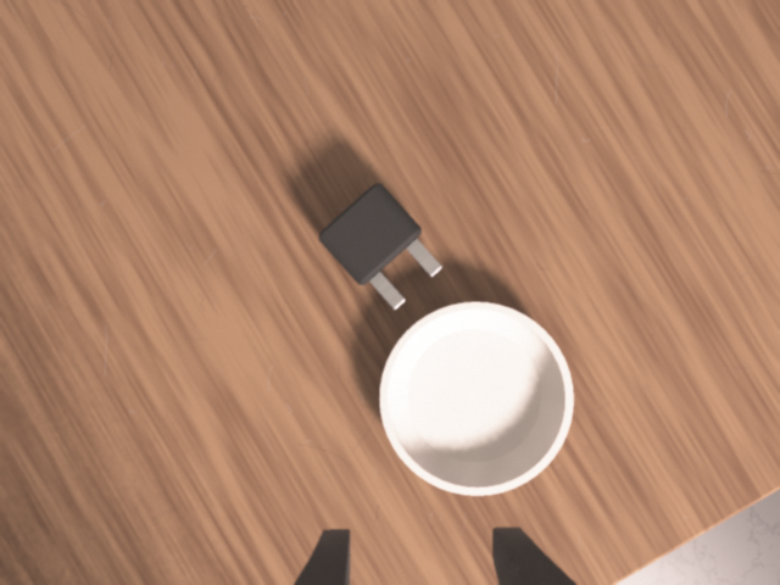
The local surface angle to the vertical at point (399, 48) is 90°.
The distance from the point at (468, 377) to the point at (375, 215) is 0.085 metres.
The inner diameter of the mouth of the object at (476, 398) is 0.078 metres.
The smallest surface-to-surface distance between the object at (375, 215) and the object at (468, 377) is 0.011 metres.
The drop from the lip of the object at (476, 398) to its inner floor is 0.011 metres.
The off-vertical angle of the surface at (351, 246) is 89°.
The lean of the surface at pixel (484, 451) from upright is 90°.
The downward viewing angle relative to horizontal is 88°.
